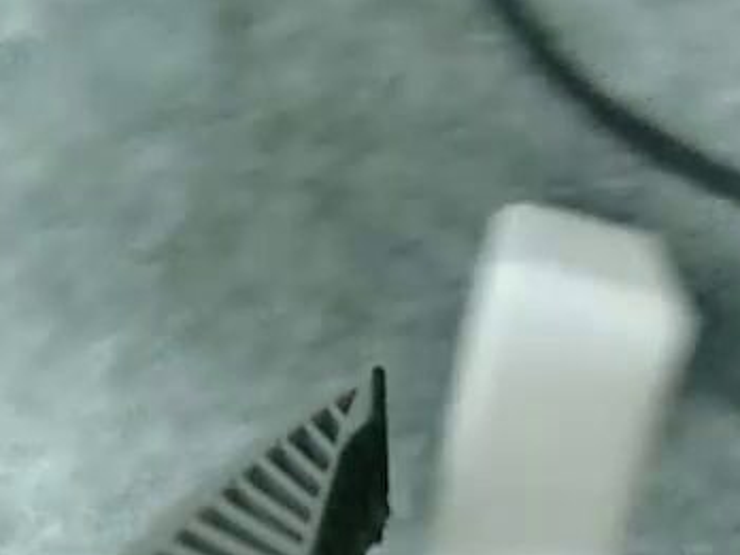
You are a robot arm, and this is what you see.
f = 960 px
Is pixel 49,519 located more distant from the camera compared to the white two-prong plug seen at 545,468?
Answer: Yes
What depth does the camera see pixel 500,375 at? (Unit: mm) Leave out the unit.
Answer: 109
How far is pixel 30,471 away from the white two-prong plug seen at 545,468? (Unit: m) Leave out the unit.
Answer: 0.085
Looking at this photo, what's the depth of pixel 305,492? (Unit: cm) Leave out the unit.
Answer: 10.2
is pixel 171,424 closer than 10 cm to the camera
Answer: No
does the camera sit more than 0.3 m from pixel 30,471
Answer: No
